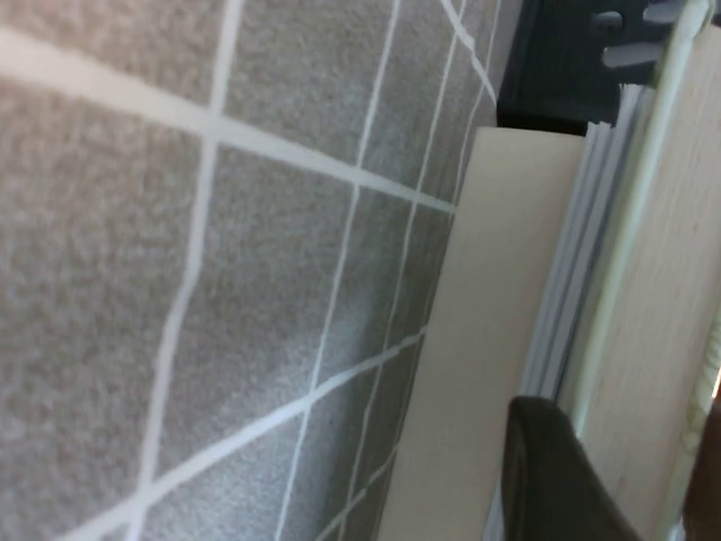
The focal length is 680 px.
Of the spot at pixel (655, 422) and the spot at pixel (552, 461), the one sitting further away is the spot at pixel (655, 422).
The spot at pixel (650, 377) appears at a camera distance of 0.128 m.
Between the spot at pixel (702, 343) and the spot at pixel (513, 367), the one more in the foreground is the spot at pixel (702, 343).
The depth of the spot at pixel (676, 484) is 0.117 m.
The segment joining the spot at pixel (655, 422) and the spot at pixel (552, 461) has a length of 0.048 m.
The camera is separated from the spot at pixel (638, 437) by 0.126 m.
